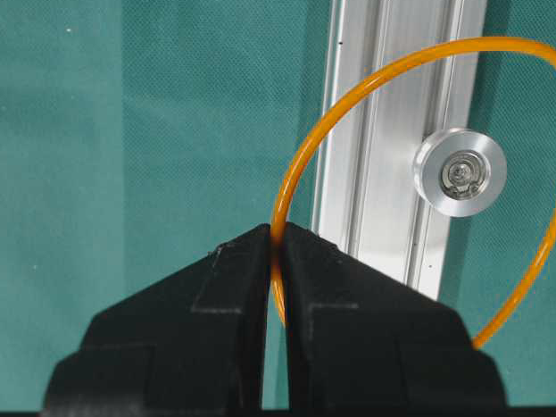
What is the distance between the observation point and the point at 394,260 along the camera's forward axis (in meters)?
0.265

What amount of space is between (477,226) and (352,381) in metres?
0.241

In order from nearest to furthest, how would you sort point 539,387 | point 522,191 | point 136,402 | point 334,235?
point 136,402, point 334,235, point 522,191, point 539,387

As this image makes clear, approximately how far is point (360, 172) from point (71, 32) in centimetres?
14.0

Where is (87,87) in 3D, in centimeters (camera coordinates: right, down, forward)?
(-8.6, -5.4, 26.0)

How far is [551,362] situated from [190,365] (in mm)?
306

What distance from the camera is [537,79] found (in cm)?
27.3

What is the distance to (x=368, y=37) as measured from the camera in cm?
23.7

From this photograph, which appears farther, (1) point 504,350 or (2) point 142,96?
(1) point 504,350

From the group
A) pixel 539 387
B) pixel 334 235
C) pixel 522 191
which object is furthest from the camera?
pixel 539 387

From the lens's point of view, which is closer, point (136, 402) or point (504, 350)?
point (136, 402)

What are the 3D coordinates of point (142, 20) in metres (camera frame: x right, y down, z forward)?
(-0.059, -0.082, 0.253)

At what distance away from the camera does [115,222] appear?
0.280 m

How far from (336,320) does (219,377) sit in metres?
0.021

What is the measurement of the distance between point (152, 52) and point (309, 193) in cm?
9.7

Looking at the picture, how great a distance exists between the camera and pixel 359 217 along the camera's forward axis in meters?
0.258

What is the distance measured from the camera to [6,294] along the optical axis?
0.944 ft

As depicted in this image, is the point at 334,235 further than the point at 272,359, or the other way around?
the point at 272,359

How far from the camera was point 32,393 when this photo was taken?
0.307 metres

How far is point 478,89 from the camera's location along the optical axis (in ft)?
0.893

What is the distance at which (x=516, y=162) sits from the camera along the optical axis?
28.4cm

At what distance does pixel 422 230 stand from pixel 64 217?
0.554ft

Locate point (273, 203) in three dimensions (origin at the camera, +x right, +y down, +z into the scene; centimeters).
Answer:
(-0.2, -0.3, 28.3)
